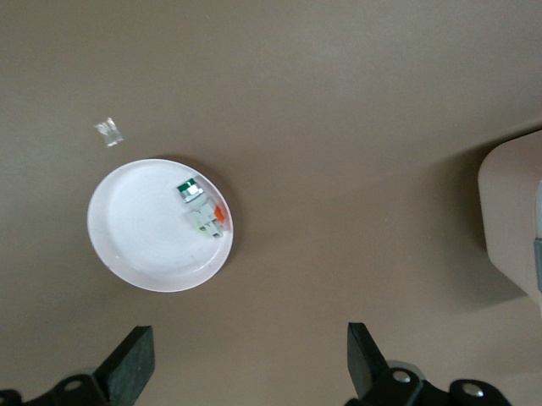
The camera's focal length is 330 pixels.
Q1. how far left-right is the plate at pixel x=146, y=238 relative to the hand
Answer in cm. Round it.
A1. Left: 16 centimeters.

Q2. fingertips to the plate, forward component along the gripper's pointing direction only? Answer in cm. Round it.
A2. ~28 centimeters.

